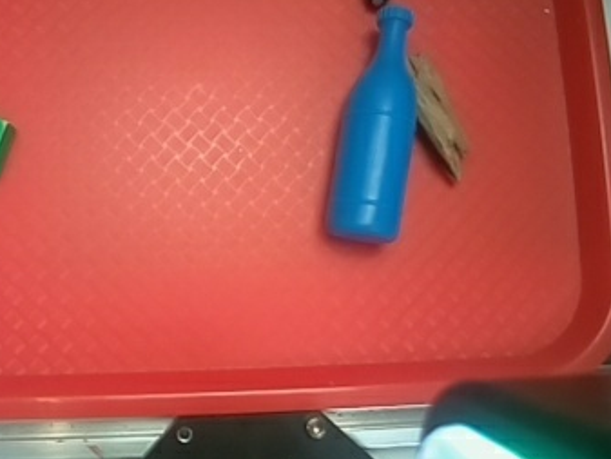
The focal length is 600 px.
For this image, determine the depth of point <374, 341>. (Unit: centimeters) Tell me briefly.
Somewhere near 29.7 centimetres.

Quick one: depth of point <155, 164>? (Unit: centimeters) Tell me briefly.
That's 28.5 centimetres.

Hey, which is nearer the camera, point <19, 449> or point <327, 46>? Tell me briefly.
Point <19, 449>, it seems.

